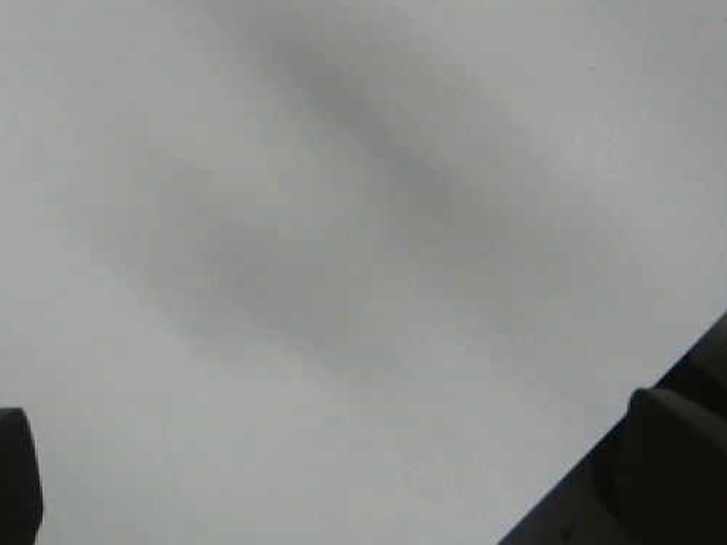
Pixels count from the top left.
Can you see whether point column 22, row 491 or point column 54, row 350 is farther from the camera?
point column 54, row 350

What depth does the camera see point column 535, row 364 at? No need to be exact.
approx. 0.28 metres

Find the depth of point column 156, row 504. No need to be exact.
approx. 0.28 metres

